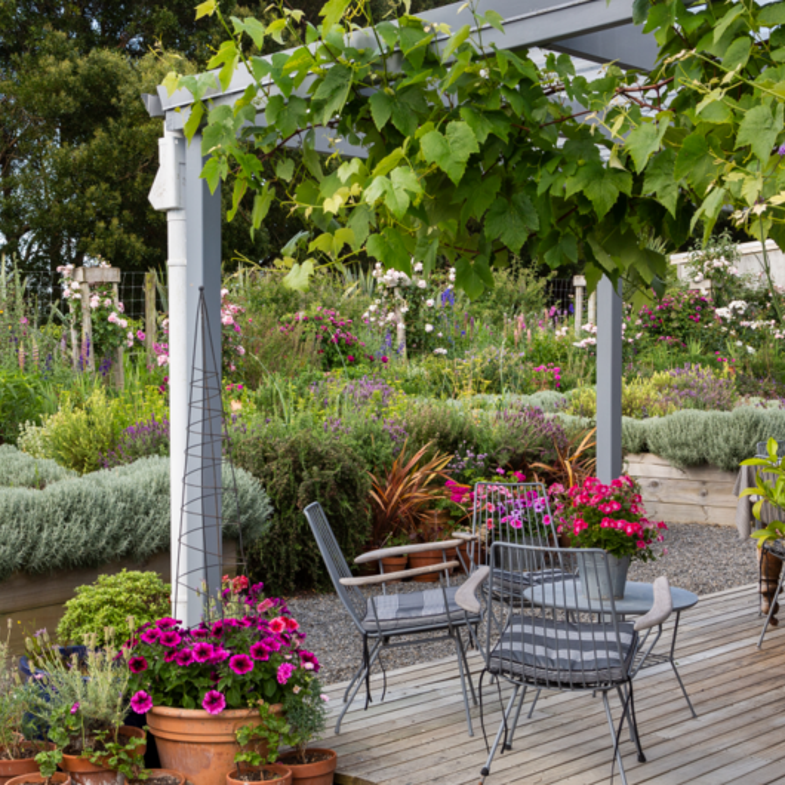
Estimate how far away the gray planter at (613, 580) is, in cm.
354.5
